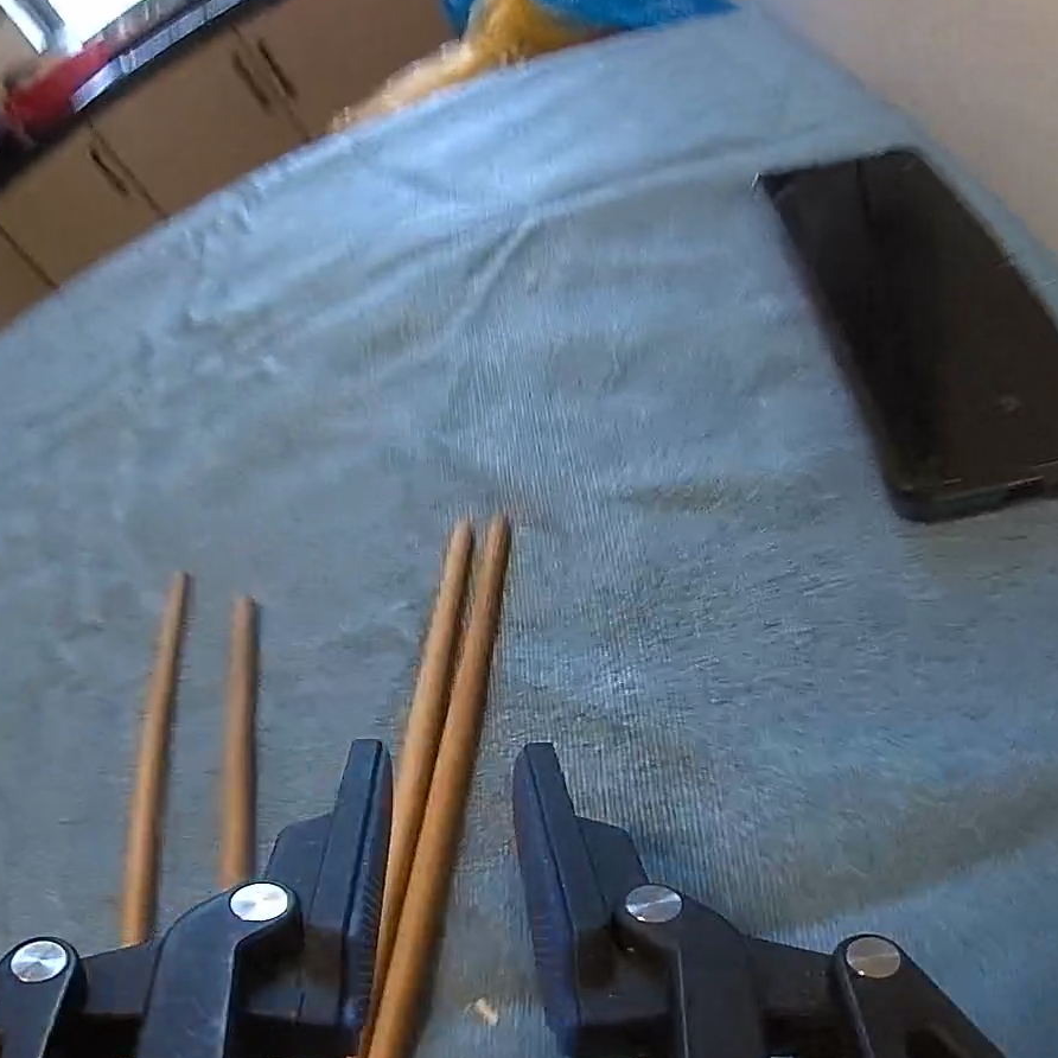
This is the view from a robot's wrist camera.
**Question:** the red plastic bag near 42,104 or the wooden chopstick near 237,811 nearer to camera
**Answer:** The wooden chopstick sits closer.

